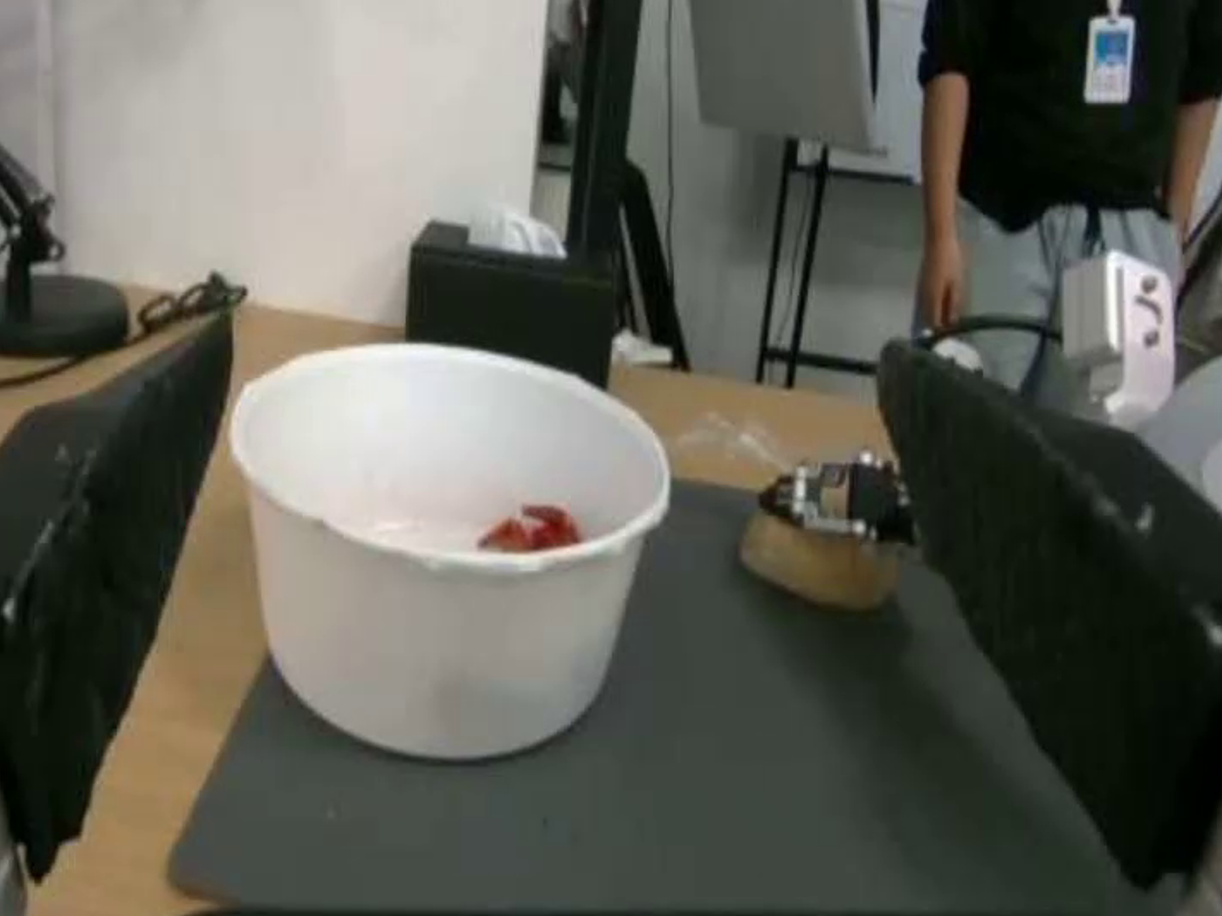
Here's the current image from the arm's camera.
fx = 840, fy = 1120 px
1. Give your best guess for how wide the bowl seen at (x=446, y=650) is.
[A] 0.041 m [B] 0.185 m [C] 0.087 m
[B]
